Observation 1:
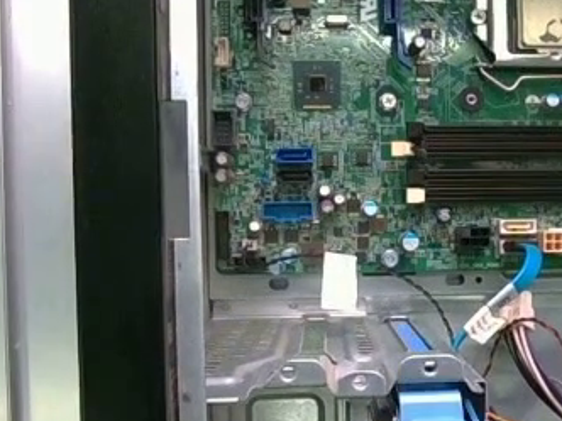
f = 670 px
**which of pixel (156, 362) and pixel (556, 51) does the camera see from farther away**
Pixel (556, 51)

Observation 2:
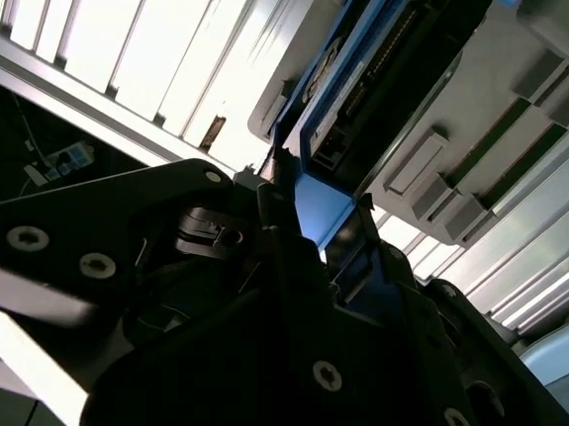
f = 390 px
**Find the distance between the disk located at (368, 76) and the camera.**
125 millimetres

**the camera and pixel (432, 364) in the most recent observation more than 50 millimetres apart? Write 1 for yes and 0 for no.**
1

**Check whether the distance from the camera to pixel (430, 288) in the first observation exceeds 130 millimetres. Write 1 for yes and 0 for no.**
1

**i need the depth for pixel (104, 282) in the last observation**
66 millimetres

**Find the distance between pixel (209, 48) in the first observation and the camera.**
314 millimetres

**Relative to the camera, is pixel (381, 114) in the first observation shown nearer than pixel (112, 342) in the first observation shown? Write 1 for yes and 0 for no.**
0

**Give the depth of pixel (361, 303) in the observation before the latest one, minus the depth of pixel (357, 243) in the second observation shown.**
187 millimetres

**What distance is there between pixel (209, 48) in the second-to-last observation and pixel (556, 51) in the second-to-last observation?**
160 millimetres

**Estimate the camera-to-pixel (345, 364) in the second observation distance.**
68 millimetres

